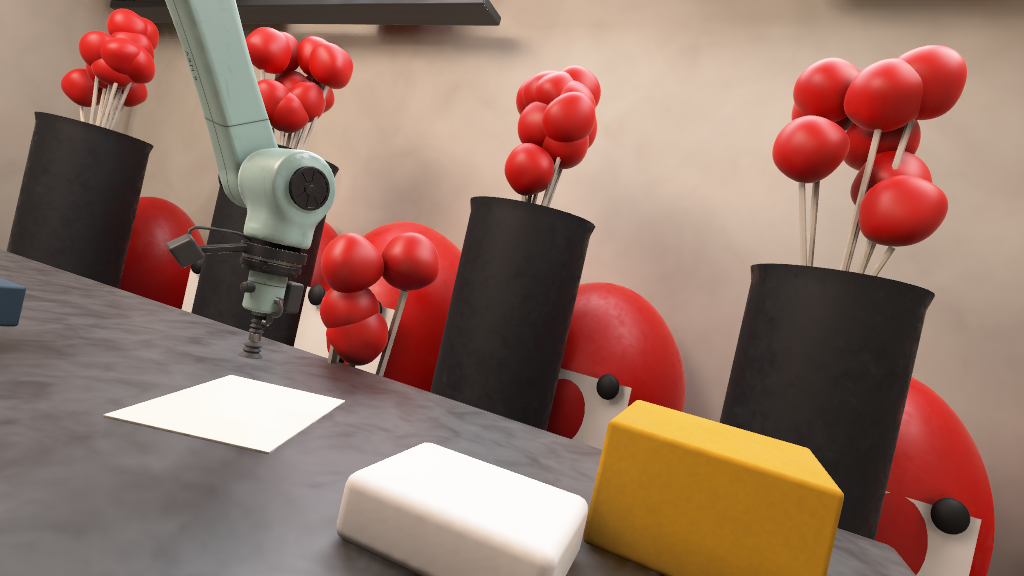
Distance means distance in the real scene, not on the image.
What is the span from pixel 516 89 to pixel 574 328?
146.3 centimetres

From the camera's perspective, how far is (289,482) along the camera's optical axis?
17.25 inches

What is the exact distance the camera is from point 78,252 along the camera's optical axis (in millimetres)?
2382

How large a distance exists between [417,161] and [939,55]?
2.326 meters

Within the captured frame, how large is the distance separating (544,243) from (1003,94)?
1.900 meters

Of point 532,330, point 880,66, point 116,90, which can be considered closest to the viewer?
point 880,66

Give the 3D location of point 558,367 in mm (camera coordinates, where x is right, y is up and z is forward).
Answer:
(161, -275, 1788)

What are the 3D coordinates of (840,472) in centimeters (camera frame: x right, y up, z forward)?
(75.1, -42.2, 118.0)

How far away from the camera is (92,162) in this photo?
2366 mm

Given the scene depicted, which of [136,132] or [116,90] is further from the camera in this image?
[136,132]

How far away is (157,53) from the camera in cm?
391.4

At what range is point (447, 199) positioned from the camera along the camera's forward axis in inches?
112.42

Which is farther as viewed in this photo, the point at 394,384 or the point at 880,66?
the point at 880,66

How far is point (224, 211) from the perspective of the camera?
2.097 m

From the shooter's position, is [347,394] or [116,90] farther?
[116,90]

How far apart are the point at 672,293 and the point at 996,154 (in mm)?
1295

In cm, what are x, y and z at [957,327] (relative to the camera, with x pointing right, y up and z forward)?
(169.8, -15.1, 196.8)

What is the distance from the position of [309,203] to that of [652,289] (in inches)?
80.18

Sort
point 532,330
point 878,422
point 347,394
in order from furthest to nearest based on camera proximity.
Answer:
point 532,330
point 878,422
point 347,394

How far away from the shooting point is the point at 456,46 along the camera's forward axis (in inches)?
114.87

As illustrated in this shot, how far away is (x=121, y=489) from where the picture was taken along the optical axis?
0.370 metres

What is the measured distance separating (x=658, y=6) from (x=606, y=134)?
657mm

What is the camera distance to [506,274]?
165.5 cm
